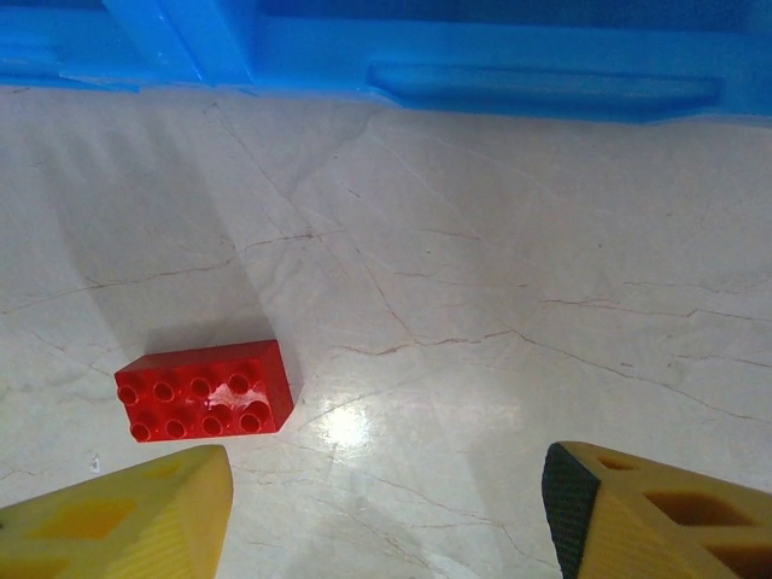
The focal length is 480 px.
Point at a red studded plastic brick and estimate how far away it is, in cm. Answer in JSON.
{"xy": [223, 391], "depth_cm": 17.9}
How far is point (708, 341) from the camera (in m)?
0.163
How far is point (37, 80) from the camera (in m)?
0.151
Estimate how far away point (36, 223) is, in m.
0.197
